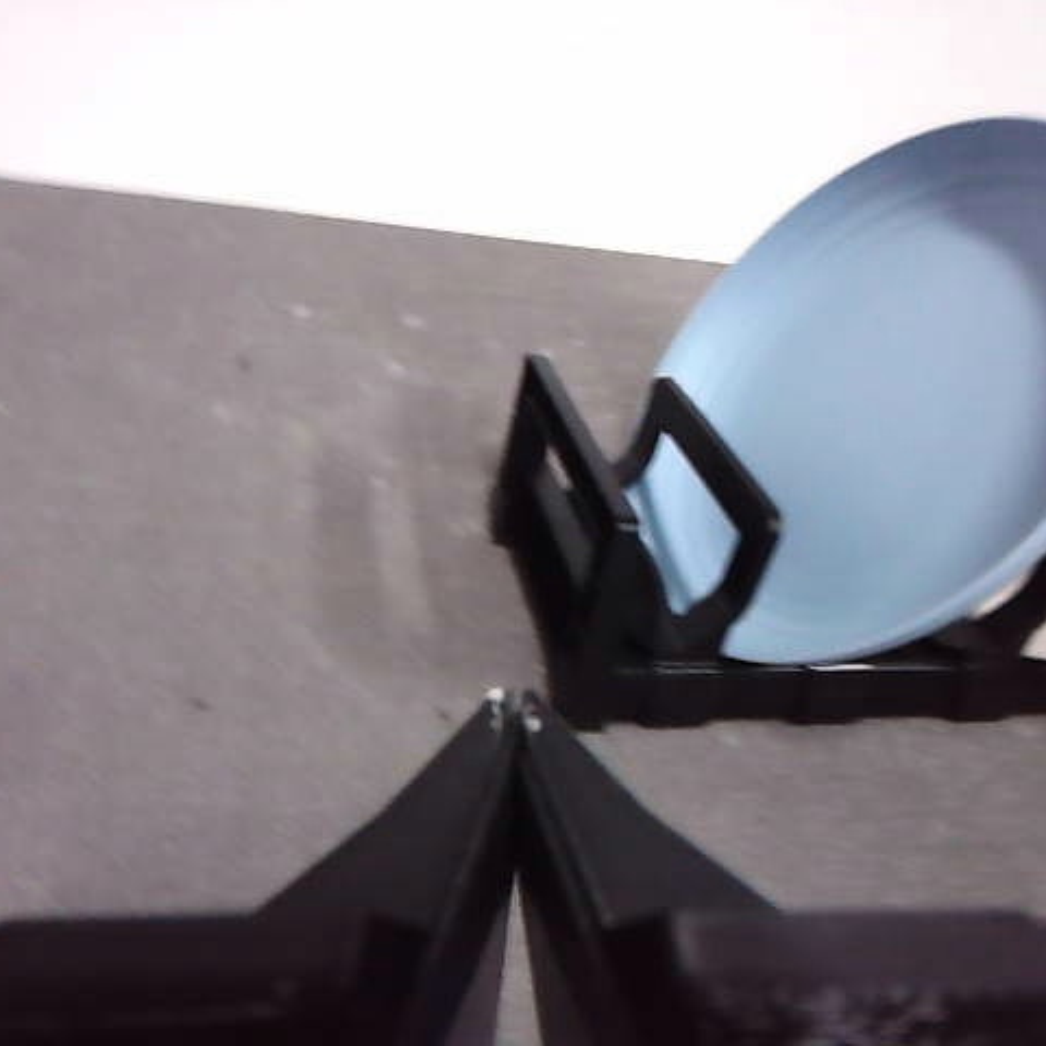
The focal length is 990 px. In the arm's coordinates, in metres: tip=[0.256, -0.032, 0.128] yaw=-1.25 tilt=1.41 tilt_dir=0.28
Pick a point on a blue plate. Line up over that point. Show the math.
Blue plate: at (925, 358)
Spot straight below the gripper: below the image
Offset right in the image ~ 0.149 m
Offset up in the image ~ 0.229 m
Image right, in the arm's axes = (cos(yaw), sin(yaw)) = (cos(-1.25), sin(-1.25)) = (0.315, -0.949)
Image up, in the arm's axes = (-sin(yaw), cos(yaw)) = (0.949, 0.315)
Move = offset right * image right + offset up * image up = 0.149 * (0.315, -0.949) + 0.229 * (0.949, 0.315) = (0.264, -0.069) m
Target = tip + move = (0.256, -0.032) + (0.264, -0.069) = (0.520, -0.101) m
Distance to move = sqrt(0.264**2 + (-0.069)**2) = 0.273 m
Already lined up (within 0.02 m)? 0.273 >= 0.02, so no
